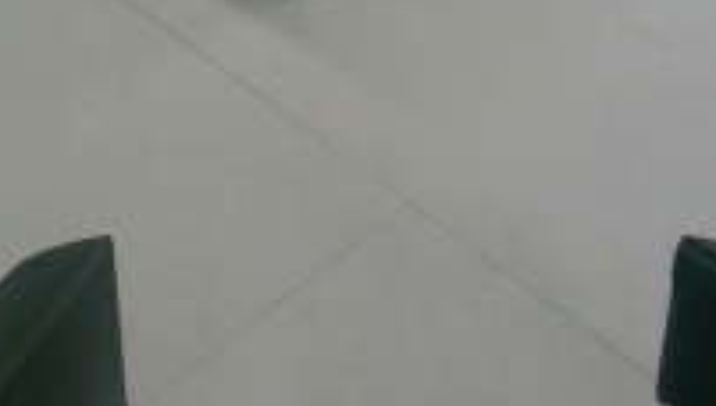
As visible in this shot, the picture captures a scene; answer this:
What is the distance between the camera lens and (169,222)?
18.0 centimetres

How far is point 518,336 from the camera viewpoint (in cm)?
16.7

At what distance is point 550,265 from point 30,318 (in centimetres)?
13.3

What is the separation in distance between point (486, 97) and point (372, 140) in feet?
0.12

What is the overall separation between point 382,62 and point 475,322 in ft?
0.29

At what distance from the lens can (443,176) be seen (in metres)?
0.20

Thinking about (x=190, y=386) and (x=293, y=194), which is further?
(x=293, y=194)

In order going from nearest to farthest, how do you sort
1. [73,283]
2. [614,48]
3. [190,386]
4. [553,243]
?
[73,283]
[190,386]
[553,243]
[614,48]

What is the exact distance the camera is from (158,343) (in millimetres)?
158

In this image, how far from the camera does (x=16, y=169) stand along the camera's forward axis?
0.19 m

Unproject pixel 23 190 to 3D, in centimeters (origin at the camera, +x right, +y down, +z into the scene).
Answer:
(-8.0, -0.3, 18.2)

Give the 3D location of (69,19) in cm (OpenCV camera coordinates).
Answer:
(-8.5, -5.4, 22.7)

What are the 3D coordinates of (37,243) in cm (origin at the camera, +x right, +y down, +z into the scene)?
(-7.3, 0.9, 17.2)

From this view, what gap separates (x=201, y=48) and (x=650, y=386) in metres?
0.15

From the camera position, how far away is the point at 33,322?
7.2cm

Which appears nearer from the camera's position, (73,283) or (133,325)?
(73,283)

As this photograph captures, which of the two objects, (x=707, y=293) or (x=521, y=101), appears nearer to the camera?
(x=707, y=293)

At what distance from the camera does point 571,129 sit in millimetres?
214

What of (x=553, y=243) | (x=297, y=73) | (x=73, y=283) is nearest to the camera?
(x=73, y=283)

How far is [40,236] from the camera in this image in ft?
0.57

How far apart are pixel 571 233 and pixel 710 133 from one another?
0.06 m

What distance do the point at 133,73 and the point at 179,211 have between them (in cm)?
5.4

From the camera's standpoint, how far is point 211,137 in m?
0.20
